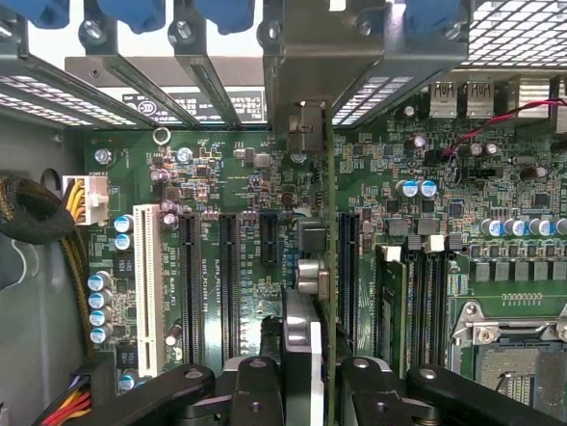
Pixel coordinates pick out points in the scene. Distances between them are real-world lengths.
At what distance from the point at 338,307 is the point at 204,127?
0.384 ft

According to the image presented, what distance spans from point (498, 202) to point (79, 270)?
8.67 inches

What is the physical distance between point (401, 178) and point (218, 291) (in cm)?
11.3

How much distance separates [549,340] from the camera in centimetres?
20.6

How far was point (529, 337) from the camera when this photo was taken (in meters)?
0.205

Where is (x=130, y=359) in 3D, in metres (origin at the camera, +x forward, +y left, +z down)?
(0.196, 0.080, 0.077)

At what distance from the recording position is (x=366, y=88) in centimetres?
11.4

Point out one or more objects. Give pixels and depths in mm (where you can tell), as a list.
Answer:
- gpu (298, 337)
- bare motherboard (233, 171): 195 mm

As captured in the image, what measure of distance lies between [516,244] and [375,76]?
0.151 m

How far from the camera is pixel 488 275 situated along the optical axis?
7.78 inches

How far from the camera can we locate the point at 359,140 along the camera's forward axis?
196mm

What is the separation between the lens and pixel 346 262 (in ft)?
0.639

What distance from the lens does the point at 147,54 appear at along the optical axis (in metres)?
0.089

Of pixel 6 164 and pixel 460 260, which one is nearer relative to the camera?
pixel 6 164

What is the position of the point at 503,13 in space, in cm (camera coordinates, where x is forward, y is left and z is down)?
(10.7, -6.3, -5.7)

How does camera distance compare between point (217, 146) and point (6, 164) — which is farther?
point (217, 146)

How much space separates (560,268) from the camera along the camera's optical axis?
0.646 feet

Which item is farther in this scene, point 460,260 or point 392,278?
point 460,260
